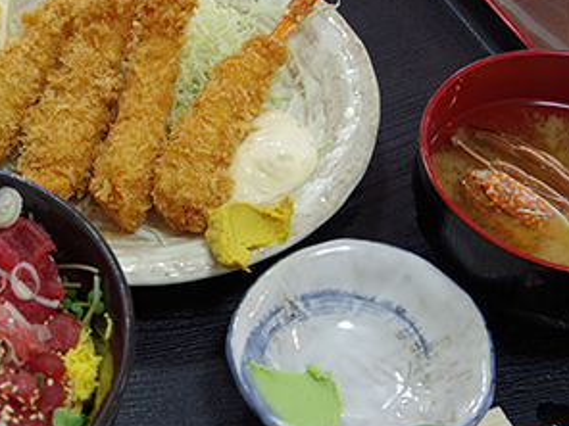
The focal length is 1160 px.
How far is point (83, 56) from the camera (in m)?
0.505
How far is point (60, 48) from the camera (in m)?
0.518
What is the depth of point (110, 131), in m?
0.493
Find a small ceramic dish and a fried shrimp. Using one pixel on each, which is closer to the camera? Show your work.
Small ceramic dish: at (364, 348), depth ~ 42.7 cm
Fried shrimp: at (152, 77), depth ~ 50.4 cm
Comparison: 42.7 < 50.4
Answer: small ceramic dish
